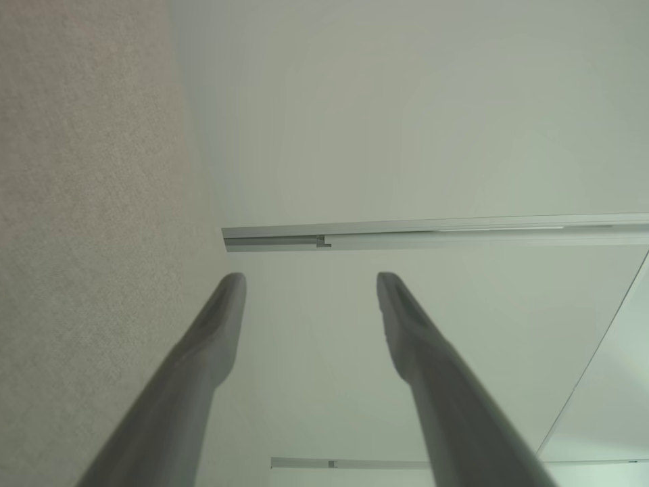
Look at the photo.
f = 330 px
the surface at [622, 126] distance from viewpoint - 622 mm
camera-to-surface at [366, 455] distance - 1187 mm
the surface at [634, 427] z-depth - 1121 mm
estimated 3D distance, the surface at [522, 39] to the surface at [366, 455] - 1303 mm
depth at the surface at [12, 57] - 134 mm
